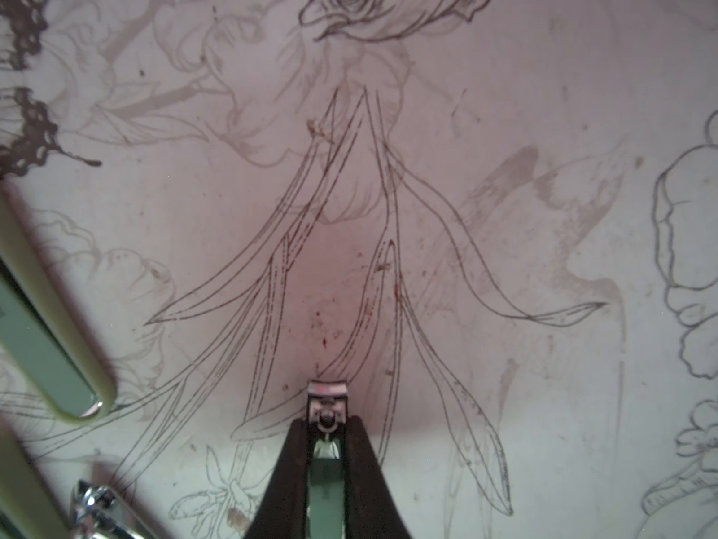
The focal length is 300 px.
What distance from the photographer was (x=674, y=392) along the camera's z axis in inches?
4.26

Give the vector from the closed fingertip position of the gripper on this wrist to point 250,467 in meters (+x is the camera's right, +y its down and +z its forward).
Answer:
(-0.027, 0.014, 0.005)

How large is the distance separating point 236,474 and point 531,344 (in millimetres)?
105

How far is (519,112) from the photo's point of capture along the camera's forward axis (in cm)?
9.1

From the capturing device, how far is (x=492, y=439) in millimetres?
106

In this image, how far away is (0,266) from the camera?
0.243ft

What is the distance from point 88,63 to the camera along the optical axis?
78 mm

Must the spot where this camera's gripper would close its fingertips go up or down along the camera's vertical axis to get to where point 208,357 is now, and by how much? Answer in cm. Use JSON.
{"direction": "up", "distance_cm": 2.2}

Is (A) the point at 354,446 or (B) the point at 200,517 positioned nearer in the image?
(A) the point at 354,446

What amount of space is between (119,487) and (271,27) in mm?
148

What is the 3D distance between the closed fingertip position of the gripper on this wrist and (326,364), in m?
0.020

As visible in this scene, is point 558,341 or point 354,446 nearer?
point 354,446

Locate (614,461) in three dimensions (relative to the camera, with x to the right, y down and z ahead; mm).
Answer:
(83, 59, 110)

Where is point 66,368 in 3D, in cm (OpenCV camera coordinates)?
(-8.9, 2.8, 8.3)

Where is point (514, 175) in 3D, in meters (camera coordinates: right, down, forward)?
(0.045, -0.026, 0.094)

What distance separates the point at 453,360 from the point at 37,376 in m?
0.129

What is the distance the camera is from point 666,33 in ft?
0.300

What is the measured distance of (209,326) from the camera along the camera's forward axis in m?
0.092

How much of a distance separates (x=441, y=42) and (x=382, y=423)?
0.108 meters

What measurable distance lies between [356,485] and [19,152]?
12.8 cm

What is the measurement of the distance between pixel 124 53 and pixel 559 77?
0.124m

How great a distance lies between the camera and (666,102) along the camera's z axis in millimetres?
94

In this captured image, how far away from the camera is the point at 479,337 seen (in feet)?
0.329

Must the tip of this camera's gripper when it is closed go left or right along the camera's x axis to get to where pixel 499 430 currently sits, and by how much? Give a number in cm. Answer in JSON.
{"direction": "right", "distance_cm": 5.6}
